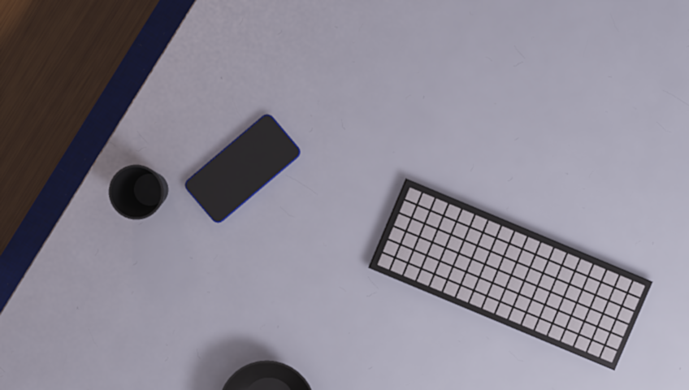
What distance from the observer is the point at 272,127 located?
1.431 m

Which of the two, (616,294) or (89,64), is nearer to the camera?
(616,294)

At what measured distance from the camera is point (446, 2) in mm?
1432

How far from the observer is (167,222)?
1444 millimetres

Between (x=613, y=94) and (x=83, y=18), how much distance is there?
3.045 feet

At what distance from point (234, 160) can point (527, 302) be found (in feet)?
1.425

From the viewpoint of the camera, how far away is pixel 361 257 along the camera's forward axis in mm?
1446

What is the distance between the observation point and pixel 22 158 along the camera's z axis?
201.7cm

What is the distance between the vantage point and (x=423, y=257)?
1429 mm

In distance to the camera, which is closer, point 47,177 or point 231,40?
point 231,40

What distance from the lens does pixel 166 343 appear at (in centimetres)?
145.1

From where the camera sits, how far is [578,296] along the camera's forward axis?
143.0cm

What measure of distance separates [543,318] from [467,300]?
0.105 metres

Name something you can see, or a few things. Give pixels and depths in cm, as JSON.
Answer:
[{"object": "cup", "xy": [137, 192], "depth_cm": 143.9}, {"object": "keyboard", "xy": [509, 274], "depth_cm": 143.2}]

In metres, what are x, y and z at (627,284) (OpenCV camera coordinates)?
(0.377, 0.120, 1.430)

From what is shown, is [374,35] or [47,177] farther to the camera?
[47,177]

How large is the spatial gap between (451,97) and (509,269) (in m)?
0.242

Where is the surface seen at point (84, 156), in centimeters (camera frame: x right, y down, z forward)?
(-55.4, -8.2, 229.3)
